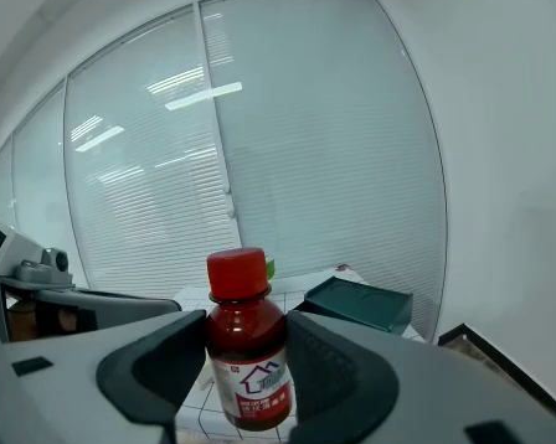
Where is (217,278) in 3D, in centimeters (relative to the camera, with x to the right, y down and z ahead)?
(-2.8, 2.8, 8.5)

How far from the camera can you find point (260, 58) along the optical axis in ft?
2.385

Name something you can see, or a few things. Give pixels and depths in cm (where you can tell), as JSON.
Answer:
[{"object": "checked tablecloth", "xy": [309, 284]}, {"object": "dark box", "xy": [359, 304], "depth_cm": 44.1}, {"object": "small bottle", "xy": [247, 354], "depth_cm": 8.1}]

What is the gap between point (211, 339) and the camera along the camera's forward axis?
85 millimetres

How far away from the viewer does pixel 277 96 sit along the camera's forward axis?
75.9cm

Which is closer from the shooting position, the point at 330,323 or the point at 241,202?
the point at 330,323

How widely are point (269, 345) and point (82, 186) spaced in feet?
4.380

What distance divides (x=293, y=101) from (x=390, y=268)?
923 millimetres

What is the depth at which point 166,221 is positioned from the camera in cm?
79.7

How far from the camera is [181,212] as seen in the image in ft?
2.611

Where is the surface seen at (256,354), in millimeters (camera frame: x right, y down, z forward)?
(-9, 66, 82)

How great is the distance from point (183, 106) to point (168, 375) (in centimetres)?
99.7

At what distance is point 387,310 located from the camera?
0.393 meters

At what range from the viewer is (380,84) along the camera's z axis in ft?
2.517

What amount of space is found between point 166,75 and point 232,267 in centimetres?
112.2

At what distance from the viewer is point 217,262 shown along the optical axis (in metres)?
0.086

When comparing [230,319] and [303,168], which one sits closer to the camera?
[230,319]

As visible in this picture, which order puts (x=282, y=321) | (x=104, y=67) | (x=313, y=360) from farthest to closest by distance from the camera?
(x=104, y=67), (x=282, y=321), (x=313, y=360)
